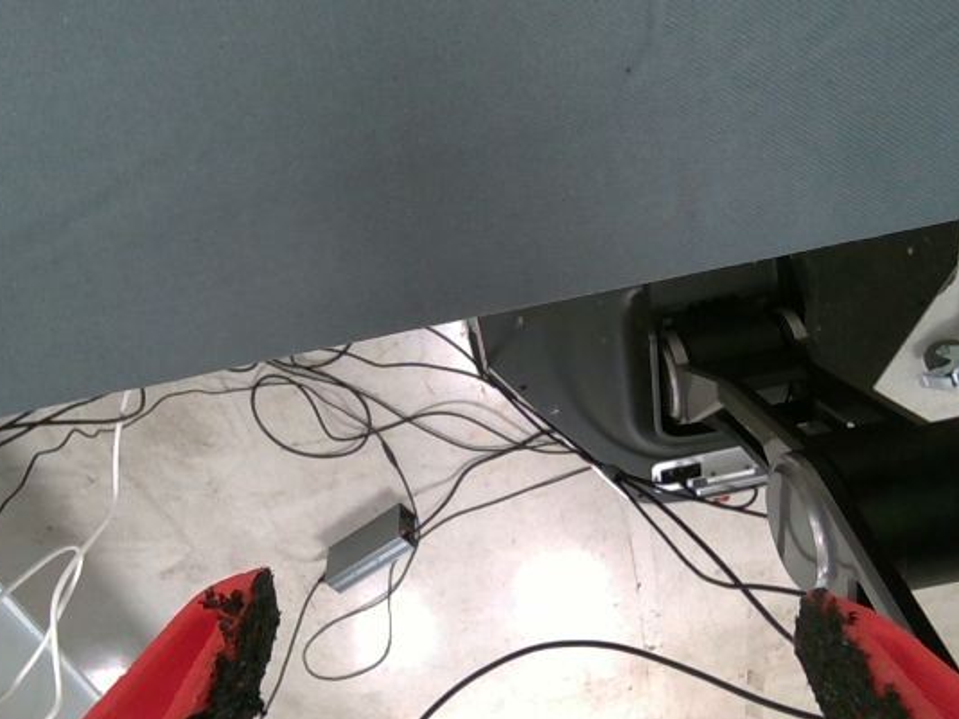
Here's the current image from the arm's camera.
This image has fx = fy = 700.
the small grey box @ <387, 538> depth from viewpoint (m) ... 1.514
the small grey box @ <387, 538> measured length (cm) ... 24.1
